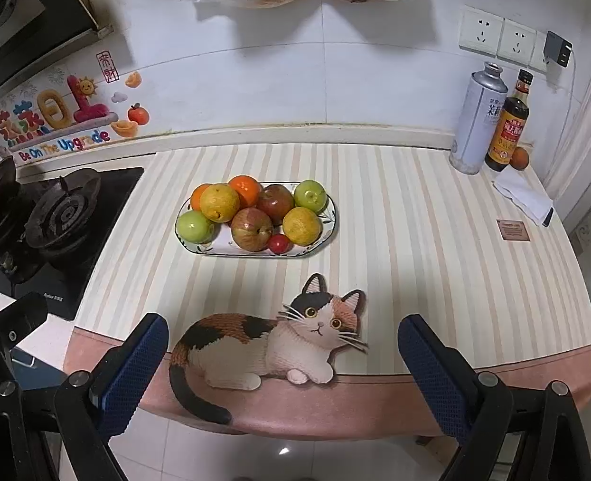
Measured in 3D, the distance from the striped countertop at pixel (426, 254) to the silver canister at pixel (476, 120) is 281 millimeters.
Measured in 3D, the distance from the green apple at pixel (194, 226) to the calico cat-shaped mat at pixel (265, 346) is 216 millimeters.
Measured in 3D, the distance from the point at (204, 369) to the yellow citrus at pixel (219, 202) is 243 millimeters.
Measured in 3D, the distance from the dark sauce bottle at pixel (510, 125) to the oval white fruit plate at pixel (327, 228) is 454 millimeters.
Measured in 3D, the distance from the small cherry tomato at pixel (279, 243) to the point at (529, 261) is 462 millimeters.
